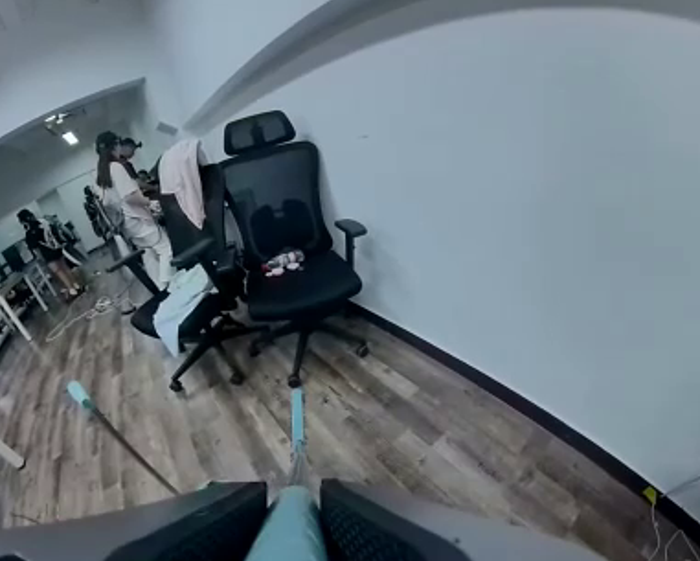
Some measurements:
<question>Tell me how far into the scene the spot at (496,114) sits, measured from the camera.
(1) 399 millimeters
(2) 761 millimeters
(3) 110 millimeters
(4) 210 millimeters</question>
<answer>(2) 761 millimeters</answer>
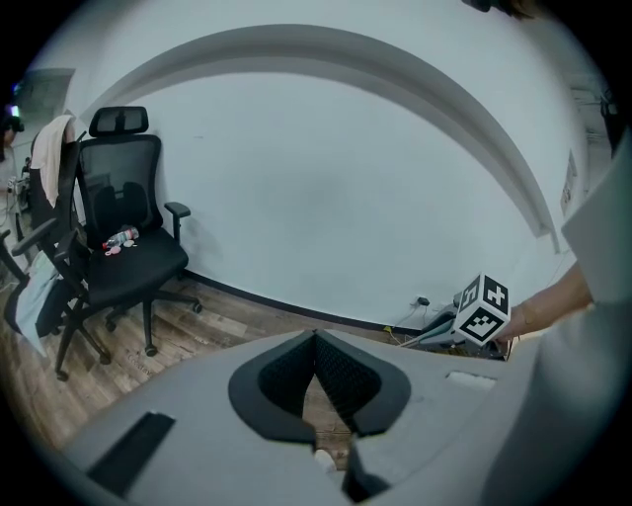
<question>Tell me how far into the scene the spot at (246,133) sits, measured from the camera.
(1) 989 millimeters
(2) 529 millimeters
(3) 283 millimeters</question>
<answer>(2) 529 millimeters</answer>
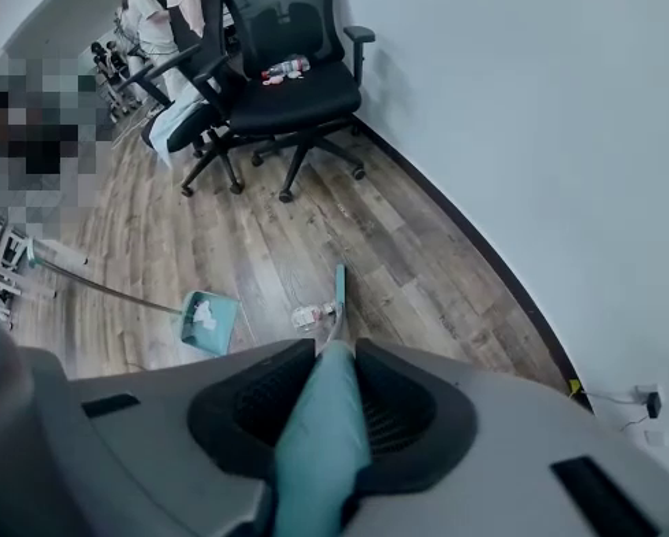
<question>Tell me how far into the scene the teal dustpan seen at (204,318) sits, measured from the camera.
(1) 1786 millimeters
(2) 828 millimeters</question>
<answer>(2) 828 millimeters</answer>
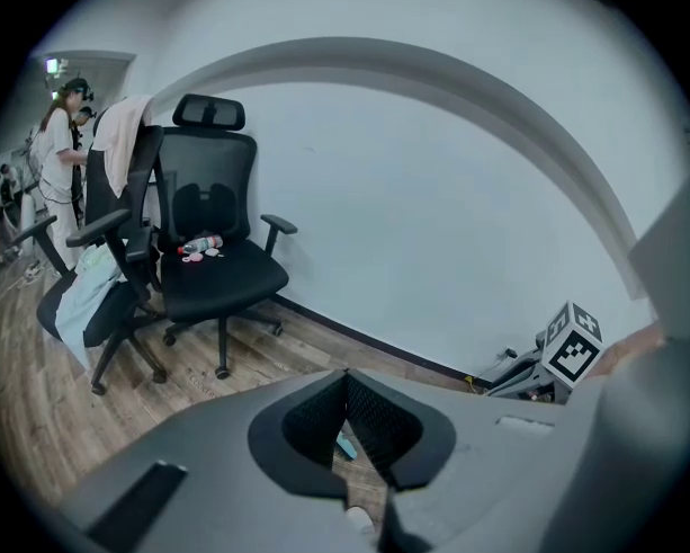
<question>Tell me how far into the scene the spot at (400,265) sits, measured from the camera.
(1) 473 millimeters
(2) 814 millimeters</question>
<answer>(2) 814 millimeters</answer>
